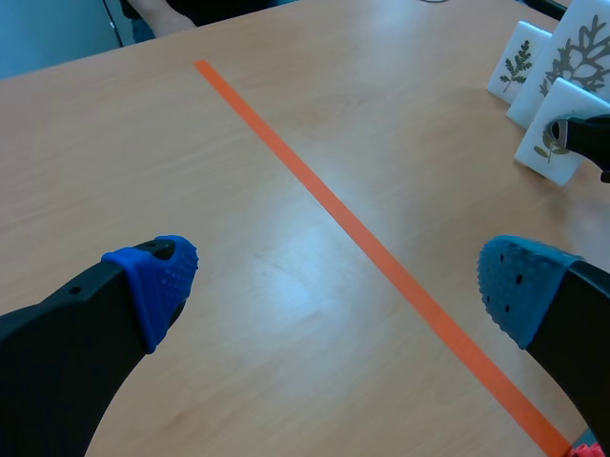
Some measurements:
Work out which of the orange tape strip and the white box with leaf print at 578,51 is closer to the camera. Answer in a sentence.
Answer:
The nearer one is the orange tape strip.
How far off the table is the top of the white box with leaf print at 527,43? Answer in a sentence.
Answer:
It reaches 3.2 inches.
